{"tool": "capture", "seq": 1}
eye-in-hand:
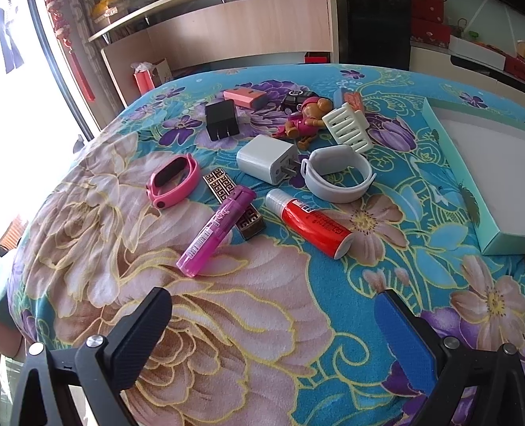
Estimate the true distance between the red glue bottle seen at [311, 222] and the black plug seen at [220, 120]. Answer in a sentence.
In the real scene, the red glue bottle seen at [311, 222] and the black plug seen at [220, 120] are separated by 185 mm, point to point.
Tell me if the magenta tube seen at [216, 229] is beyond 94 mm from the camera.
Yes
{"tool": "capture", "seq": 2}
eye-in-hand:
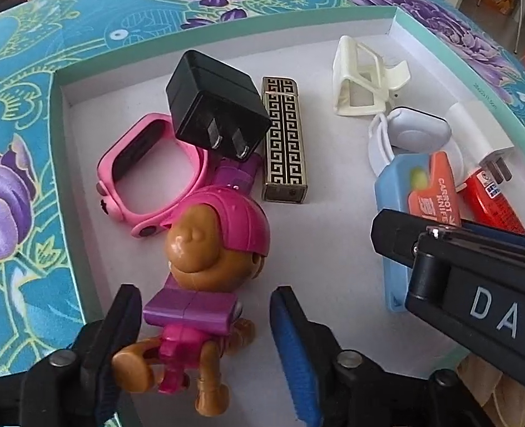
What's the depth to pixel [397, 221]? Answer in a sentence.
Pixel [397, 221] appears at a camera distance of 125 mm.
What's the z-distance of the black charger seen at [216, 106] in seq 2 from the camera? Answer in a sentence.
The photo places the black charger seen at [216, 106] in seq 2 at a depth of 136 mm.
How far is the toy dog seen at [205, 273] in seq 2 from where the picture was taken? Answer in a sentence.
The photo places the toy dog seen at [205, 273] in seq 2 at a depth of 112 mm.
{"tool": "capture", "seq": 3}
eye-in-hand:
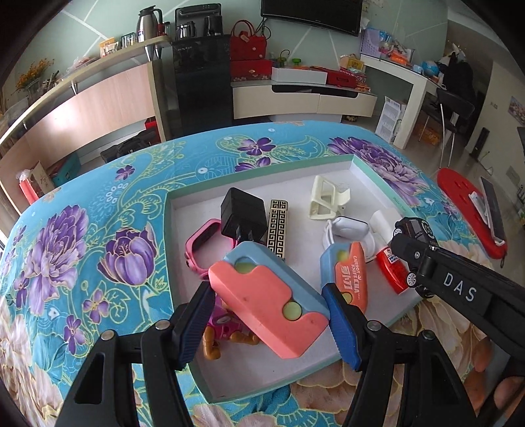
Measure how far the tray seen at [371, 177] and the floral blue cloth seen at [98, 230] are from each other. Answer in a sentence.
Between the tray seen at [371, 177] and the floral blue cloth seen at [98, 230], the distance is 417 mm.
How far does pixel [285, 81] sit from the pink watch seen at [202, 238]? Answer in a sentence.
The distance of the pink watch seen at [202, 238] from pixel [285, 81] is about 1392 mm.
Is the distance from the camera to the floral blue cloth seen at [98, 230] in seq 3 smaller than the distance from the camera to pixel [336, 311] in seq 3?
No
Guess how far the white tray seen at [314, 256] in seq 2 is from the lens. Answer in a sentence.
The white tray seen at [314, 256] in seq 2 is at a depth of 158 mm.
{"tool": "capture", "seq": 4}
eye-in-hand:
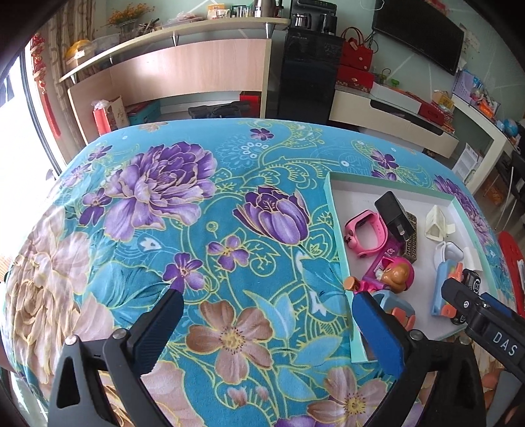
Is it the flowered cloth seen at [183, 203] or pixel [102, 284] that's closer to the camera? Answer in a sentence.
In this photo, of the flowered cloth seen at [183, 203] and pixel [102, 284], the one closer to the camera is pixel [102, 284].
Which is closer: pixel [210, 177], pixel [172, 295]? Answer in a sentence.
Comparing how far pixel [210, 177] and pixel [172, 295] are from the camera, the nearer is pixel [172, 295].
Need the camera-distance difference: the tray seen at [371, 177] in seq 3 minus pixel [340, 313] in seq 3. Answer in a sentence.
The tray seen at [371, 177] in seq 3 sits deeper in the scene than pixel [340, 313] in seq 3, by 187 mm.
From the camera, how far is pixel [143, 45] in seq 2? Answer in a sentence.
Along the camera's viewing axis, pixel [143, 45] in seq 2 is 185 mm out.
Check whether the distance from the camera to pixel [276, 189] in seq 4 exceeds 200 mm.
Yes
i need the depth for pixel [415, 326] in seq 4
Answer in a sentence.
Looking through the camera, pixel [415, 326] in seq 4 is about 147 mm away.
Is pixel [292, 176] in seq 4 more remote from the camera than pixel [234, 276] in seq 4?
Yes
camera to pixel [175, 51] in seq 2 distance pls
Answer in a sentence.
The camera is separated from pixel [175, 51] in seq 2 by 200 mm.
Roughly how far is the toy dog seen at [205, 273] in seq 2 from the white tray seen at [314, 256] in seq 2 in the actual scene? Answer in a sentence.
distance from the toy dog seen at [205, 273] in seq 2 to the white tray seen at [314, 256] in seq 2 is roughly 63 mm
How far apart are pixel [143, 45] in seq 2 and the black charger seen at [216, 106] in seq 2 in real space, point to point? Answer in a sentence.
The distance separating pixel [143, 45] in seq 2 and the black charger seen at [216, 106] in seq 2 is roughly 95 mm.
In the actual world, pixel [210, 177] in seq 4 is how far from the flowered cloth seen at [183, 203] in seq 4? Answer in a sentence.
The 3D distance between pixel [210, 177] in seq 4 and the flowered cloth seen at [183, 203] in seq 4 comes to 59 mm.
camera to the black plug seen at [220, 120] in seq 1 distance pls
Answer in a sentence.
The black plug seen at [220, 120] in seq 1 has a depth from the camera of 277 mm.
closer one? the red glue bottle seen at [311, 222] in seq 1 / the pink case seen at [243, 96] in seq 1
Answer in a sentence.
Checking the red glue bottle seen at [311, 222] in seq 1 against the pink case seen at [243, 96] in seq 1, the one with less depth is the red glue bottle.
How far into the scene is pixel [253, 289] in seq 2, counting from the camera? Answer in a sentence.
Looking through the camera, pixel [253, 289] in seq 2 is about 147 mm away.
